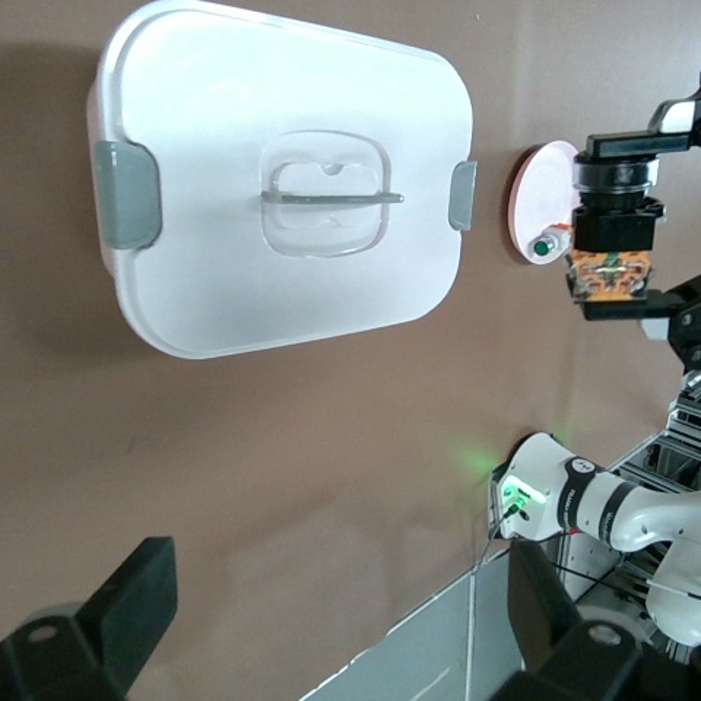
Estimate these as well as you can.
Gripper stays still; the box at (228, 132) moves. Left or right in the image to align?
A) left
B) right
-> B)
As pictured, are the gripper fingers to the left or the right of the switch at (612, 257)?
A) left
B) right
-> A)
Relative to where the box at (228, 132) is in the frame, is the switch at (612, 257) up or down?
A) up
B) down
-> B)
